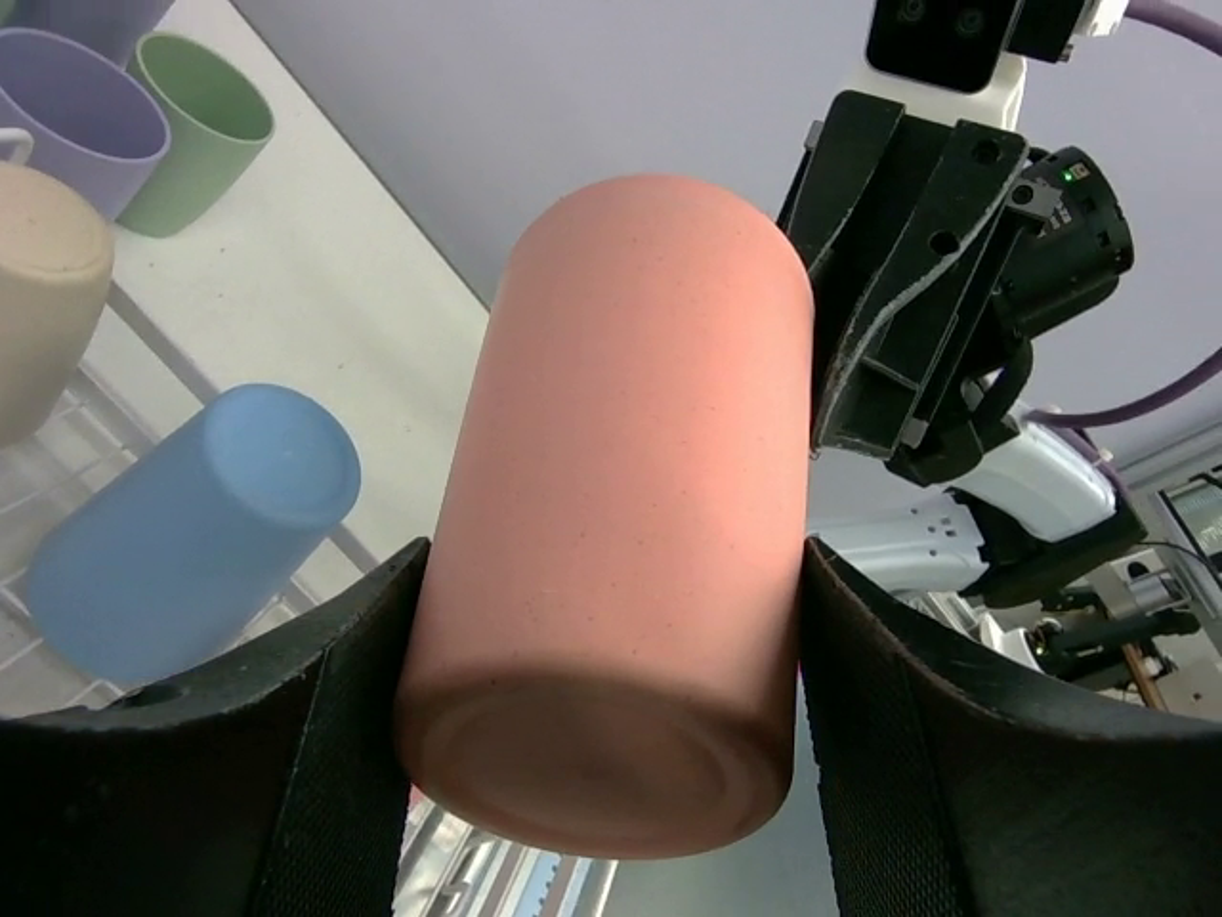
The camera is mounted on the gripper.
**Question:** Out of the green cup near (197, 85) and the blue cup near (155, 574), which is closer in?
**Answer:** The blue cup is closer to the camera.

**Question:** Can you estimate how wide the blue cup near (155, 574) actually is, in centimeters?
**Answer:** That'd be about 7.0 centimeters.

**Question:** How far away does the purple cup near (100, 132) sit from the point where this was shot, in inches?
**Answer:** Roughly 15.9 inches.

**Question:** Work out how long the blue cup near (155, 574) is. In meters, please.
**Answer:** Maybe 0.146 meters.

